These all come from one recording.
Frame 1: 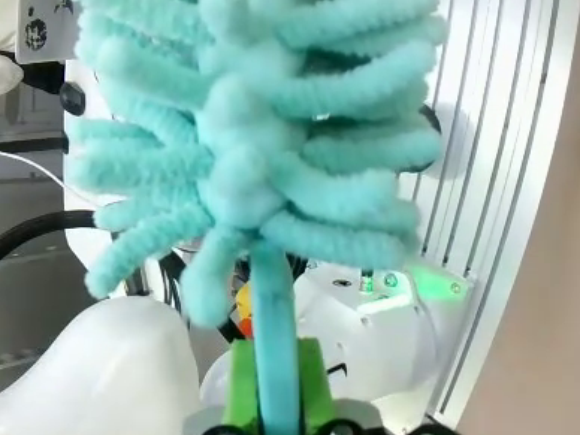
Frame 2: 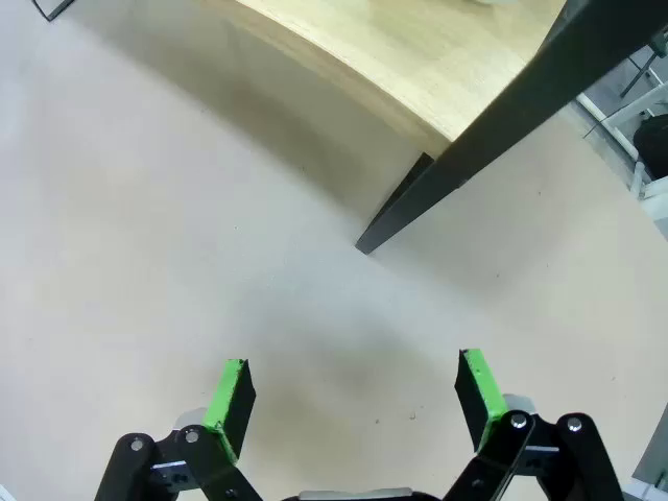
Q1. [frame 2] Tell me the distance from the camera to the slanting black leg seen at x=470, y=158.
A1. 0.101 metres.

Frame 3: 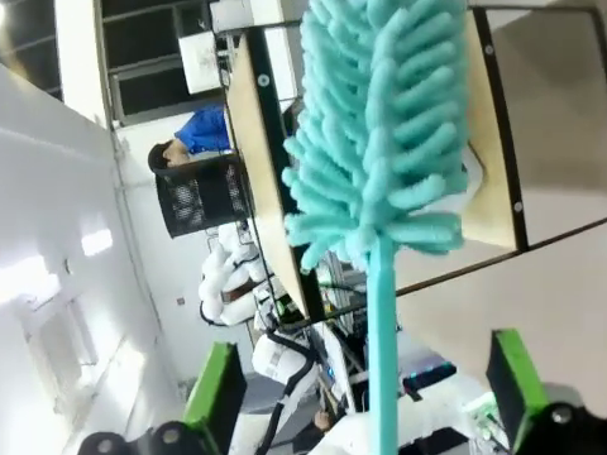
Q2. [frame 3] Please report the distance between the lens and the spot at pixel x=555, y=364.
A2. 0.549 metres.

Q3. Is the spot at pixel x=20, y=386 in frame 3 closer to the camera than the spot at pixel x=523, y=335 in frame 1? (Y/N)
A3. N.

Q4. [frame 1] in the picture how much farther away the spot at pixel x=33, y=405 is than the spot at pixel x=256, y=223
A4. 0.245 metres.

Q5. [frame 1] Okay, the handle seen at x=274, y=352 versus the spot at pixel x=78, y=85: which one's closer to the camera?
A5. The handle seen at x=274, y=352.

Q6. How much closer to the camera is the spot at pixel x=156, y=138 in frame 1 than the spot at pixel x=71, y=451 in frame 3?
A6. 2.315 metres.

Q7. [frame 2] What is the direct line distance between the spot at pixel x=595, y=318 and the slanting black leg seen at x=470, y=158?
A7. 0.273 metres.

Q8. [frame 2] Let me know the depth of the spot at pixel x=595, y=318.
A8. 0.276 metres.

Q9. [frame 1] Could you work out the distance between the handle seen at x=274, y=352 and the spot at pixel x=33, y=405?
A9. 0.310 metres.

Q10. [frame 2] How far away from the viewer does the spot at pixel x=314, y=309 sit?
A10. 0.250 metres.

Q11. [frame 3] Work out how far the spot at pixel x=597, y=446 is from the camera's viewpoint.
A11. 0.083 metres.

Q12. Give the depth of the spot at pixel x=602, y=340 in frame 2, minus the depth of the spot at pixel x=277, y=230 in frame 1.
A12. 0.174 metres.

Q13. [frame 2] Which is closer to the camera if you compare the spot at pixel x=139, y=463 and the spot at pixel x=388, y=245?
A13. The spot at pixel x=139, y=463.

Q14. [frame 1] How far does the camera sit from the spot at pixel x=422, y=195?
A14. 0.589 metres.

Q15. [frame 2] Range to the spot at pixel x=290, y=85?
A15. 0.269 metres.

